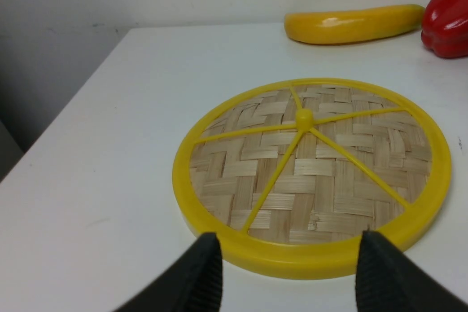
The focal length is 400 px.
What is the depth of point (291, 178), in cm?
29.0
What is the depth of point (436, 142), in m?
0.32
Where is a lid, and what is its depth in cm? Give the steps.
Pixel: (312, 164)
Opposite edges: (173, 178), (449, 178)
Apparent span = 449 - 173 = 276 px
Physical span: about 20.2 cm
Distance from the camera = focal length * physical span / apparent span = 400 * 20.2 / 276 = 29.3 cm
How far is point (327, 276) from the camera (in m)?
0.25
